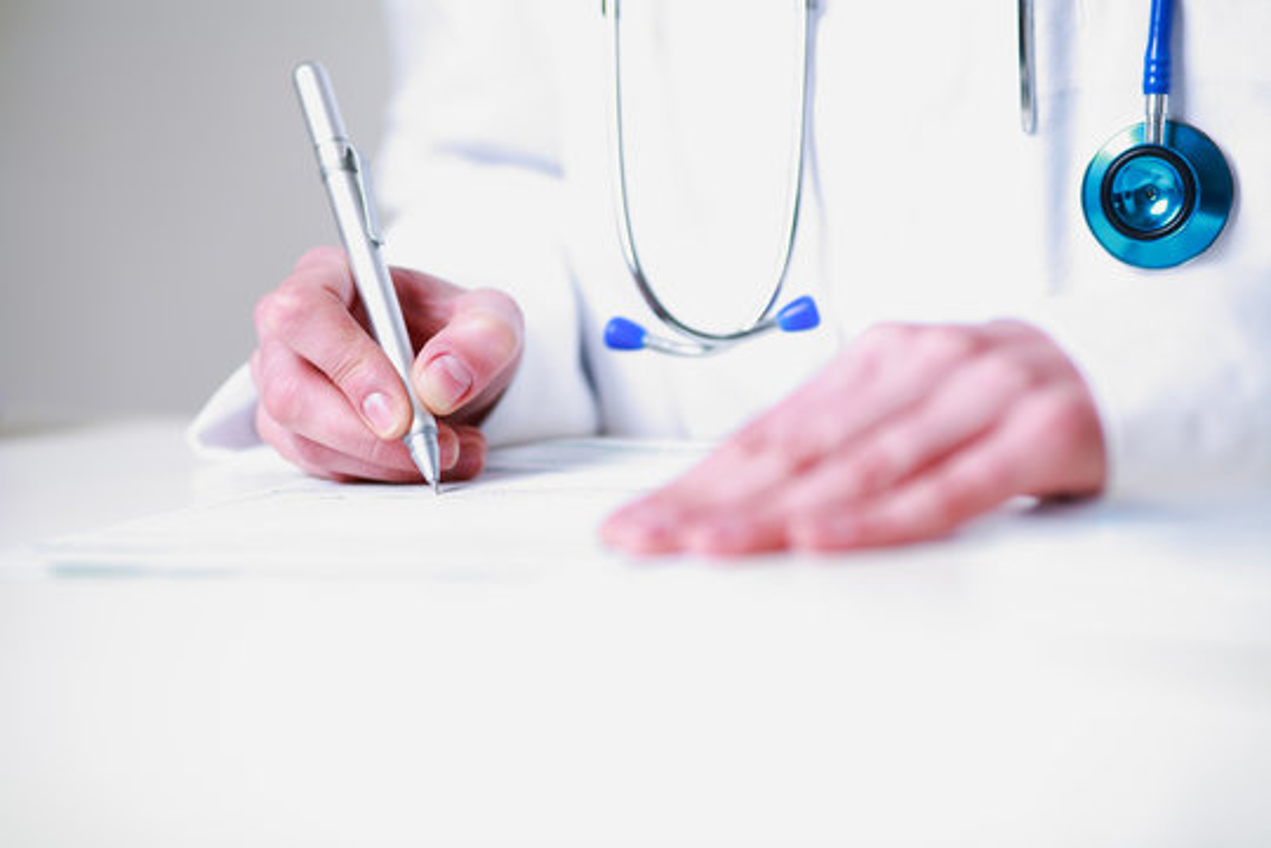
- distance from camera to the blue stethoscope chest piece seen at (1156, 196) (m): 0.508
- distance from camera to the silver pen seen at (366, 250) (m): 0.520
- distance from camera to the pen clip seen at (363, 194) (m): 0.527
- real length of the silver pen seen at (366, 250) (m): 0.133
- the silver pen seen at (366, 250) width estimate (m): 0.010
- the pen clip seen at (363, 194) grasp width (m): 0.004
